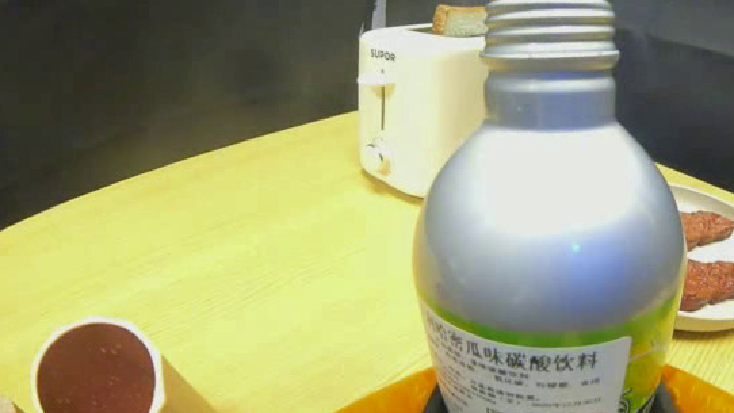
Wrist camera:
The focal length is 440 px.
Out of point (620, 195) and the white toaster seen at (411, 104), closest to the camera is point (620, 195).
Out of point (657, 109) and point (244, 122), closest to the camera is point (657, 109).
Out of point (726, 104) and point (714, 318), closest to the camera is point (714, 318).
